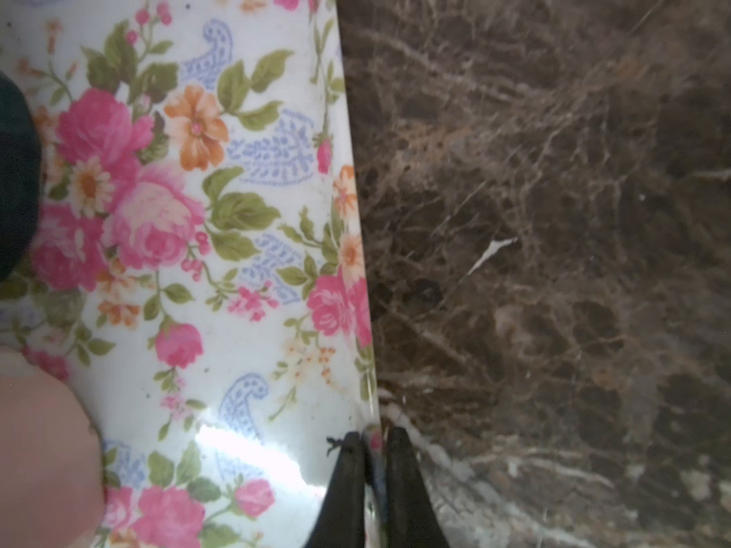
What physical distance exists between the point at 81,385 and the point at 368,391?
0.098 m

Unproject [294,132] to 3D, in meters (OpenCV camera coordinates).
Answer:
(-0.022, -0.042, 0.098)

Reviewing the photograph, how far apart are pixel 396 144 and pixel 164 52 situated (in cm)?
8.0

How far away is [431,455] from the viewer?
0.102 metres

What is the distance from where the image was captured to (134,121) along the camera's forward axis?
0.339 ft

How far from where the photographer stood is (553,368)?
0.098m

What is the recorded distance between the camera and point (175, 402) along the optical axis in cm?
10.5

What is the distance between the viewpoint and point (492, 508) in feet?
0.333

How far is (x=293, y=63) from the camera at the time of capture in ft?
0.319

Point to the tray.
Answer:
(360, 266)

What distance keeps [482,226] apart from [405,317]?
0.037 meters

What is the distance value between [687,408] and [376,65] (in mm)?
145

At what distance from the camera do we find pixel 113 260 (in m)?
0.105

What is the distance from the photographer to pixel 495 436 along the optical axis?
10.0cm

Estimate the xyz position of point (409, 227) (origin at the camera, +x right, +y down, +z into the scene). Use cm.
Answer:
(1.5, -1.4, 10.0)
